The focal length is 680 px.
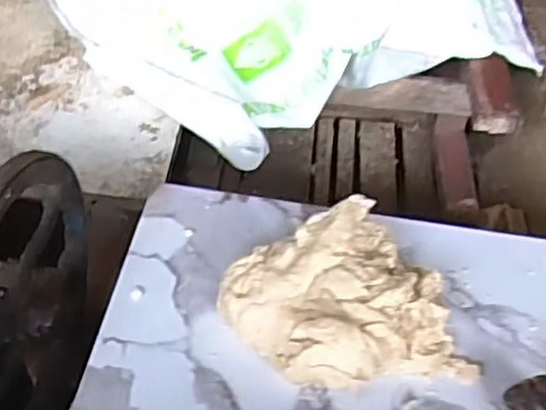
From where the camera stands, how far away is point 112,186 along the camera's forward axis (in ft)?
2.99

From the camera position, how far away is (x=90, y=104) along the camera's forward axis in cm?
101.4

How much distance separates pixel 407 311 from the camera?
502 mm

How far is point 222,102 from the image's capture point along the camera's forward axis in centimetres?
92.4

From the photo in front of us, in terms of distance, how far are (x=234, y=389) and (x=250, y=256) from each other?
10.3 centimetres

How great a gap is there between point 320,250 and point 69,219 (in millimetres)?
245

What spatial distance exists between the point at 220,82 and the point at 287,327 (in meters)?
0.54

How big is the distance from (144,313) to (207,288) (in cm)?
5.7

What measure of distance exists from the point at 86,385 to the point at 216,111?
1.680ft

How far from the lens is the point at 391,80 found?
111.6 centimetres

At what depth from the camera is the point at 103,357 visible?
504 millimetres

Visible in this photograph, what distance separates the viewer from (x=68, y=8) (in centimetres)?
99.6

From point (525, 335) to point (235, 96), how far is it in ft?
1.71

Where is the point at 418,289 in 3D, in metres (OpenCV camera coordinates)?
(0.106, 0.065, 0.520)

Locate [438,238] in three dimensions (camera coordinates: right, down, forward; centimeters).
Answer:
(13.8, 3.0, 59.6)

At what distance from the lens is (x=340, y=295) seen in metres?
0.49

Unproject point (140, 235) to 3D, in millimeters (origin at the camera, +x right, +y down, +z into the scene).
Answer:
(-118, 28, 588)

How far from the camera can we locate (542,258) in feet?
1.98
